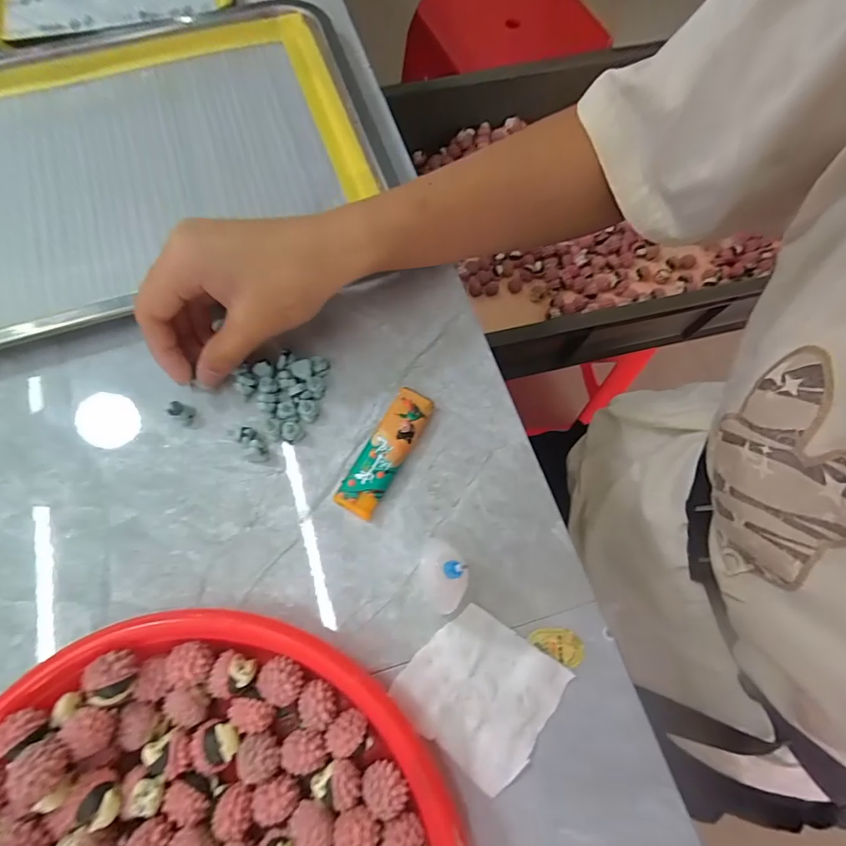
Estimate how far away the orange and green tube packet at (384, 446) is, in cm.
25.2
